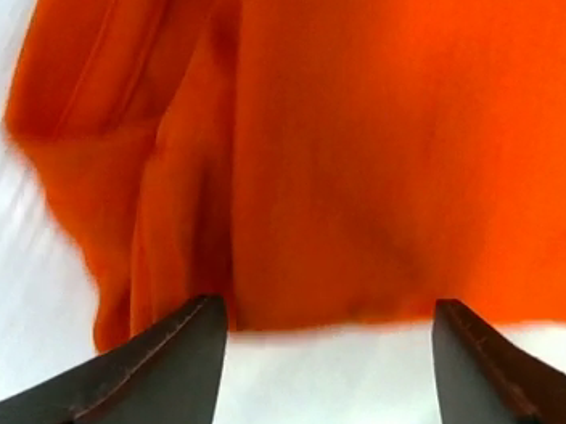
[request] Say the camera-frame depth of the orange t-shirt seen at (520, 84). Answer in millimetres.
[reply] 144 millimetres
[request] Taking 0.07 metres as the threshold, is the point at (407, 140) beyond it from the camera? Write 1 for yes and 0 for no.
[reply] 1
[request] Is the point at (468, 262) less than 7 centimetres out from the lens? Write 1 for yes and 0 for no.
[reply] 0
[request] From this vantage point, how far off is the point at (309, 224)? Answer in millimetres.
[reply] 145 millimetres
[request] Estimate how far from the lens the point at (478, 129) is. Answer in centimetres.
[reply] 14.5 centimetres
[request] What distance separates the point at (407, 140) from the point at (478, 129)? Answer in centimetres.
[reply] 1.8 centimetres
